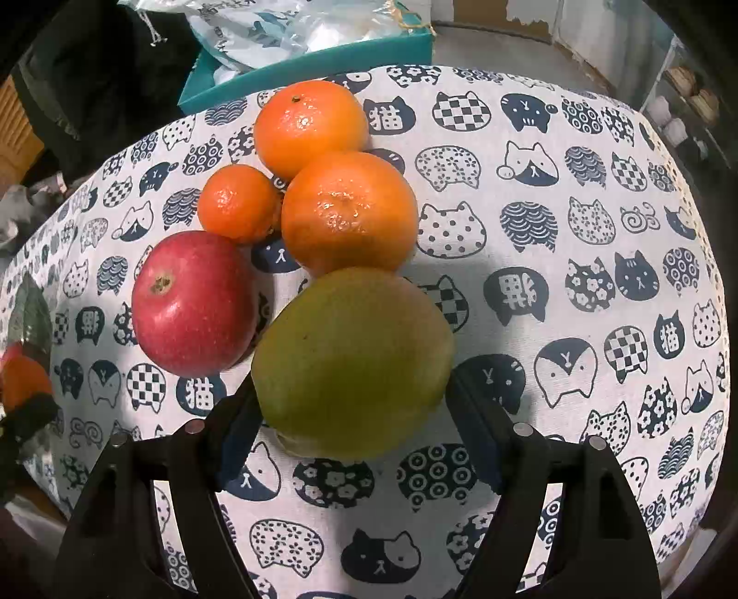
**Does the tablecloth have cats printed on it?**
Yes, lots of cats.

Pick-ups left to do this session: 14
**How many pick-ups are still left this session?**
There are 14 pick-ups left.

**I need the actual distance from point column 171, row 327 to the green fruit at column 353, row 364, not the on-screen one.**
3.1 in

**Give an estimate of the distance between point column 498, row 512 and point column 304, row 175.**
5.4 in

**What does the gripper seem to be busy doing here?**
Grasping a piece of fruit

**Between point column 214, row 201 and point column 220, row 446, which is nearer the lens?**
point column 220, row 446

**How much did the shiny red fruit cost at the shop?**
The photo can't tell me what it cost.

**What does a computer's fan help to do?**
Keep its parts cool

